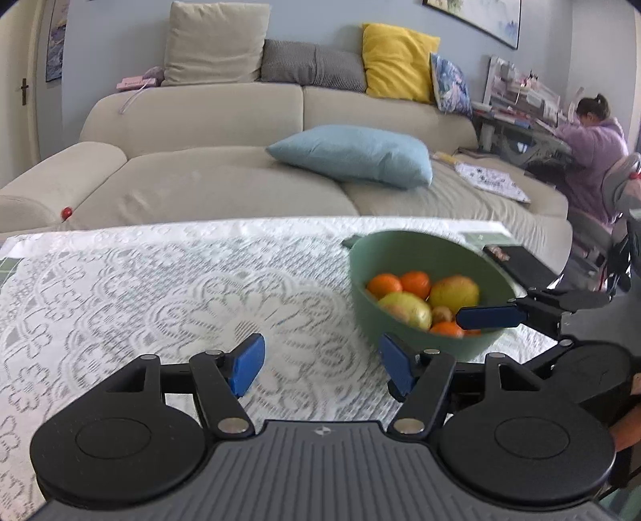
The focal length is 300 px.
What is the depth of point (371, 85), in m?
1.187
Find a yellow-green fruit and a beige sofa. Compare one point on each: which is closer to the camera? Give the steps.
Yellow-green fruit: pixel (404, 307), depth ≈ 28.1 cm
Beige sofa: pixel (200, 120), depth ≈ 102.2 cm
Depths: 28.1 < 102.2
Answer: yellow-green fruit
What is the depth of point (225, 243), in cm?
46.1
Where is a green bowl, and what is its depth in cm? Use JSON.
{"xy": [373, 312], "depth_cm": 25.5}
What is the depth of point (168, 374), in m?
0.086
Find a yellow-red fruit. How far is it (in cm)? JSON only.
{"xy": [454, 291], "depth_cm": 32.5}
